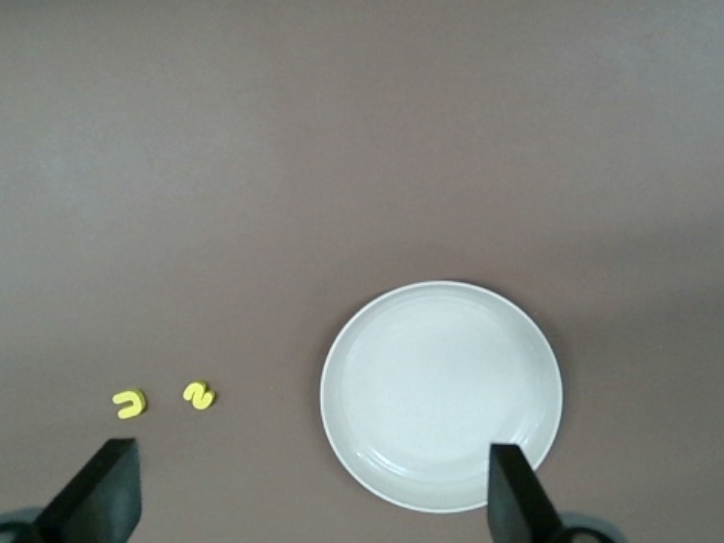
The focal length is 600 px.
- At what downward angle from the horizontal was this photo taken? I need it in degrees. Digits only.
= 80
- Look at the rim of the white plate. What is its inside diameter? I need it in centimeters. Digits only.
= 19
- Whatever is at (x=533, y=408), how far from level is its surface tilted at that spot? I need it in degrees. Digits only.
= 27
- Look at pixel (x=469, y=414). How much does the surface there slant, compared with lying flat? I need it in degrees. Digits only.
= 2
